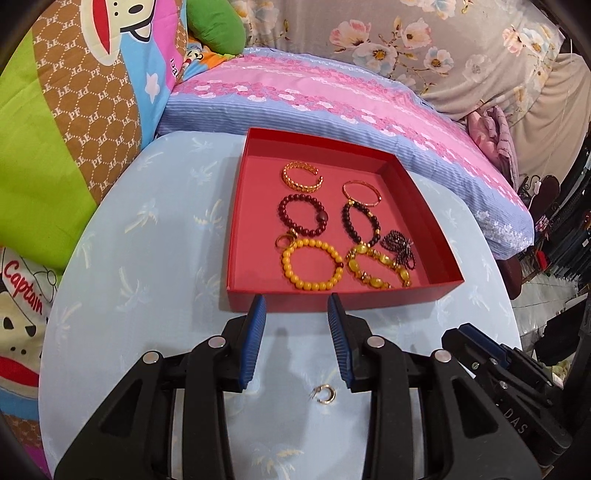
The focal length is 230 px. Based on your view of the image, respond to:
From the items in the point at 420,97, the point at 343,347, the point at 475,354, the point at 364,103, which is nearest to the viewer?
the point at 343,347

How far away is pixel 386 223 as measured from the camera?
0.295 m

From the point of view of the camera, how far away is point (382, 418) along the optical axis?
43 millimetres

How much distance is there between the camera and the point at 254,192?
0.276 m

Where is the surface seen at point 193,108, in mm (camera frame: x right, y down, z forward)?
(-198, -255, 356)

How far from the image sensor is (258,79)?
47.3 cm

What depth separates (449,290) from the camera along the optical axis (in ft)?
0.677

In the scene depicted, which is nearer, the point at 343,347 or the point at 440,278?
the point at 343,347

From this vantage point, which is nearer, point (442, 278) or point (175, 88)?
point (442, 278)

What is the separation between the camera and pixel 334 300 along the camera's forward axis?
112 millimetres

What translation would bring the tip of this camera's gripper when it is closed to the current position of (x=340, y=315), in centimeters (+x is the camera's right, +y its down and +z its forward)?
(2.0, -0.1, -3.3)

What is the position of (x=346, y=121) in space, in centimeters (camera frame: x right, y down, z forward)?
(10.3, -24.0, 40.9)

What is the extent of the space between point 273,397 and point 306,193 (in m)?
0.240

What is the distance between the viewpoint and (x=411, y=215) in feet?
0.967

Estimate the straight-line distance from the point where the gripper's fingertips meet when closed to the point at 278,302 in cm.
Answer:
4.4

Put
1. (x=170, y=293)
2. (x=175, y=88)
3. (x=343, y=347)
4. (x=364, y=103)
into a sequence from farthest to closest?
(x=364, y=103) > (x=175, y=88) > (x=170, y=293) > (x=343, y=347)

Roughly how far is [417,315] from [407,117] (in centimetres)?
65.6

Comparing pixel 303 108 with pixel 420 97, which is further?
pixel 420 97

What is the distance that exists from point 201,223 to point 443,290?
10.68 inches

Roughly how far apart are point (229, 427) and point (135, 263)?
6.89 inches

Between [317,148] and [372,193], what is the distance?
10.9 centimetres

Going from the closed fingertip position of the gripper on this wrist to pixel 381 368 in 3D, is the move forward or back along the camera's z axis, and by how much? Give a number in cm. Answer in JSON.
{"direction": "back", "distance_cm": 6.8}

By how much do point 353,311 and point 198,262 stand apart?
15.8cm

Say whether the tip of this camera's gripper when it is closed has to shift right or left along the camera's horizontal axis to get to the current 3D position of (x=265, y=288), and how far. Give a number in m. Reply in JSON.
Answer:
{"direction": "left", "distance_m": 0.028}

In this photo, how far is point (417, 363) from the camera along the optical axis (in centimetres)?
6.8

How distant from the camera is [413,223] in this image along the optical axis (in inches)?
11.37

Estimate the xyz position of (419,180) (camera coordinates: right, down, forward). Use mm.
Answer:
(252, -122, 402)
